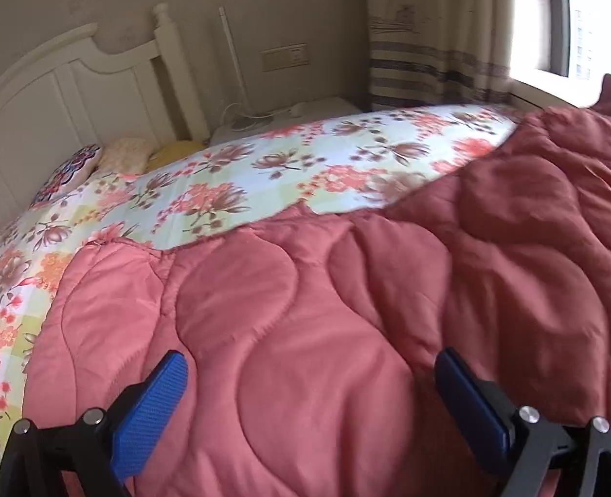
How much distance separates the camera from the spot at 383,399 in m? 0.099 meters
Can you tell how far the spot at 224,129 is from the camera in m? 1.011 meters
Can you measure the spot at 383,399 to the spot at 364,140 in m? 0.371 meters
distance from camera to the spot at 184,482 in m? 0.082 meters
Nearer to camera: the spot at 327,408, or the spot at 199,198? the spot at 327,408
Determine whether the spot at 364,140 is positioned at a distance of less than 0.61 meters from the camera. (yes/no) yes
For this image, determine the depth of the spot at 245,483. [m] 0.082 meters
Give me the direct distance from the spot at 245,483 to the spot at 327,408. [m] 0.043 meters
